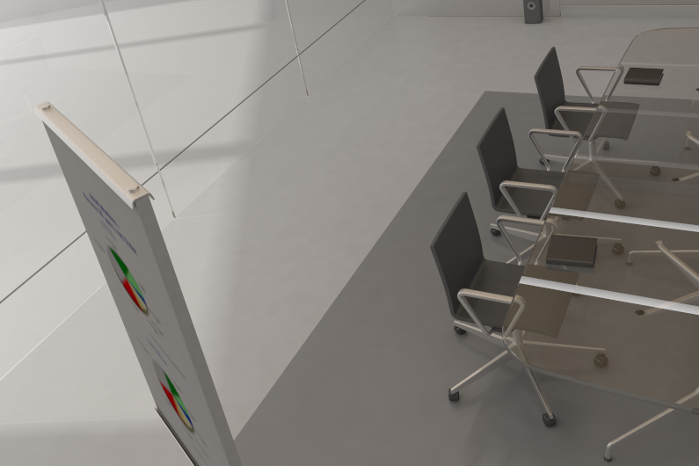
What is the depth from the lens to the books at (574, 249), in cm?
316.0
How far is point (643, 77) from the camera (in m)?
4.344
